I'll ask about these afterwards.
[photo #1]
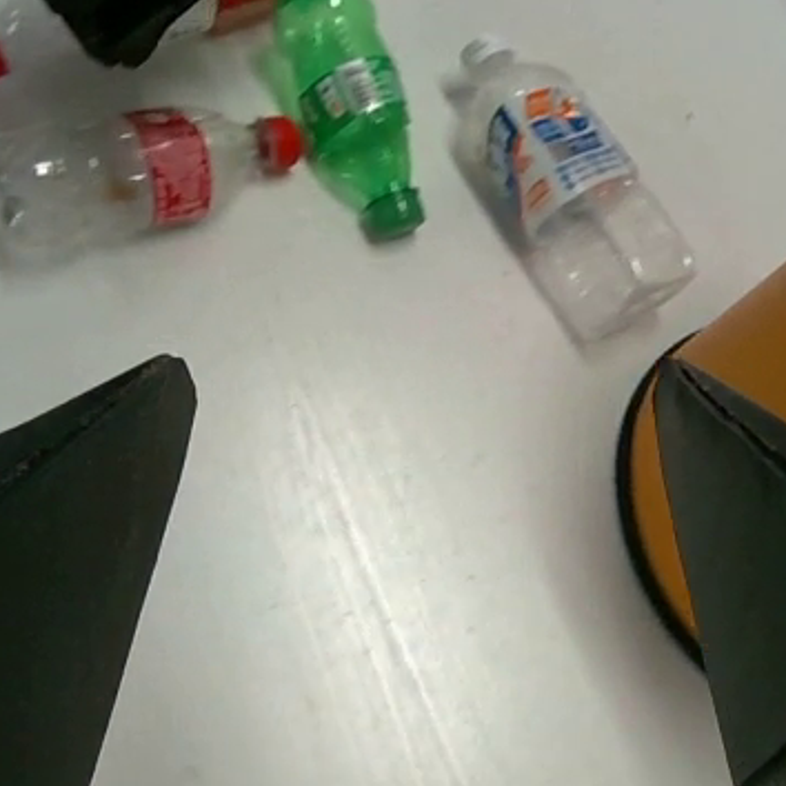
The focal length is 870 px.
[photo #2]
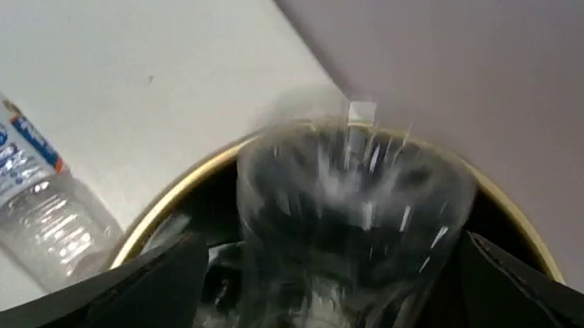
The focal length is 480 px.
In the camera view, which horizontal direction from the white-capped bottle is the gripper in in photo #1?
left

